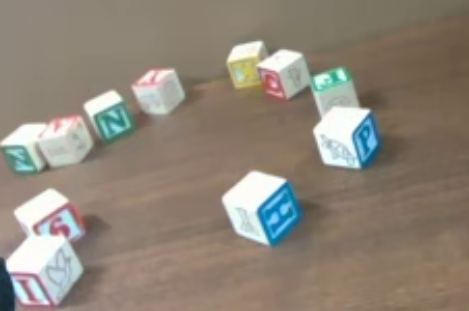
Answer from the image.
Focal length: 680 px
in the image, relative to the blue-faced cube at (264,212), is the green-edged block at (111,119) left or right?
Left
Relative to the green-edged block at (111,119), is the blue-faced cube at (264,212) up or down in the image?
Down
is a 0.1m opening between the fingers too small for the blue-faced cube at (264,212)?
No
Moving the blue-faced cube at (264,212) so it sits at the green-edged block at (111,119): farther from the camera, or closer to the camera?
Farther
